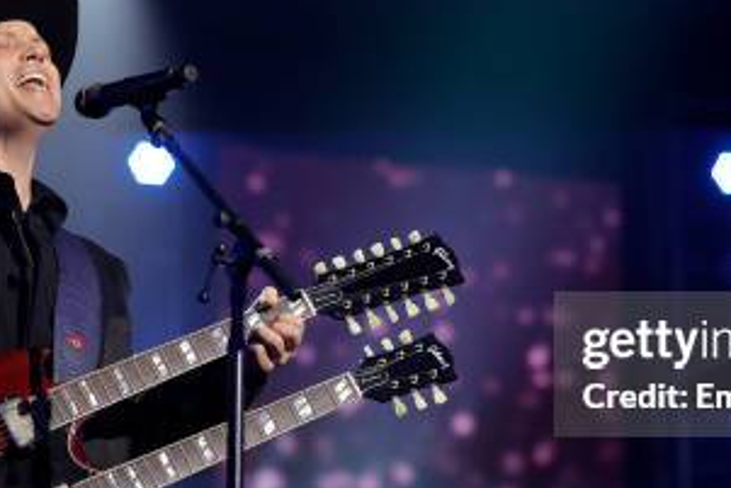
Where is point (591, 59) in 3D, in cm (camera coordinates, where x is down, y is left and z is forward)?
(-54, -67, 1048)

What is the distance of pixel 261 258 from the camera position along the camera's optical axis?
5.88 m

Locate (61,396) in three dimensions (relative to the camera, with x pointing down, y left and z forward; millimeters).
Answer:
(273, 542, 6369)

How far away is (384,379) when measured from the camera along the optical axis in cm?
715

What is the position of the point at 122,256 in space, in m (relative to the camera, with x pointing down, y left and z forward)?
(0.03, 0.67, 9.86)

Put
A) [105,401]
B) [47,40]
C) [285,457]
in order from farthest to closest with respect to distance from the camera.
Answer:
[285,457] → [47,40] → [105,401]

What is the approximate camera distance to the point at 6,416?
6222 mm

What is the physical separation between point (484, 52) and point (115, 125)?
1.15 meters

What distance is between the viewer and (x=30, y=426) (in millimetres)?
6260

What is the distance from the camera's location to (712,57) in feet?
34.3

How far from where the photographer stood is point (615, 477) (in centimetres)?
1002

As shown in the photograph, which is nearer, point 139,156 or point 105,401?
point 105,401

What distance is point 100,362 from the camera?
678cm

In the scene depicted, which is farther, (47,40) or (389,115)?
(389,115)

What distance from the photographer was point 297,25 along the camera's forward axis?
10349 millimetres

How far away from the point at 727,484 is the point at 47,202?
337 cm

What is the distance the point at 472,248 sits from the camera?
10.2 metres

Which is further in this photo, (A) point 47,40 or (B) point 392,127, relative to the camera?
(B) point 392,127

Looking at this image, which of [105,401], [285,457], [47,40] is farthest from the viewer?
[285,457]

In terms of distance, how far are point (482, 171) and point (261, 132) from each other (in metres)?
0.66

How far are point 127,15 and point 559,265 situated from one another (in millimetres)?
1433

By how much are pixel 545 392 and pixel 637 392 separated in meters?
0.27

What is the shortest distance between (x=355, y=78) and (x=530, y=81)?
20.6 inches
